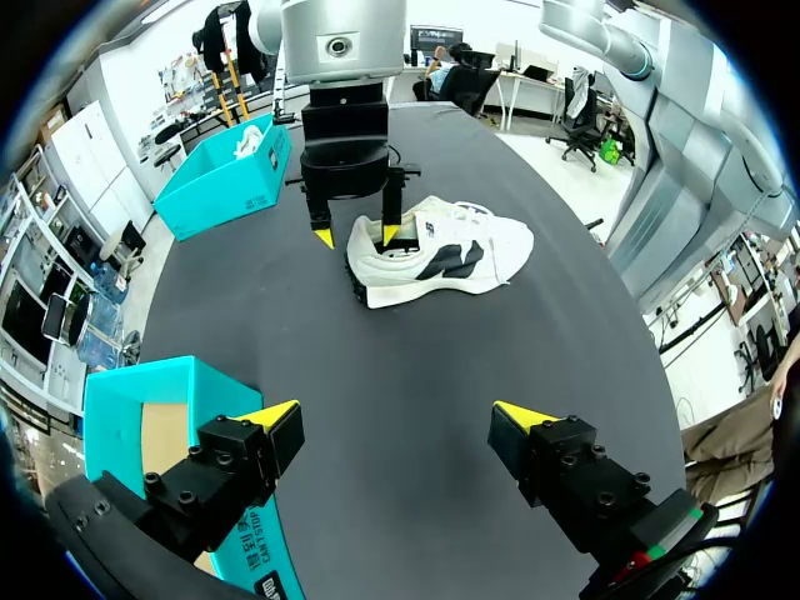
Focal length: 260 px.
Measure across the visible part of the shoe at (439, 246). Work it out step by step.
True size: about 12.8 cm
Endpoints: (432, 196), (445, 287)
Size in the image = sqrt((445 - 432)^2 + (287 - 196)^2) = 92 px
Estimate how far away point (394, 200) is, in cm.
26.8
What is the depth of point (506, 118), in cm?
254.2
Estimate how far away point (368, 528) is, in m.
0.222
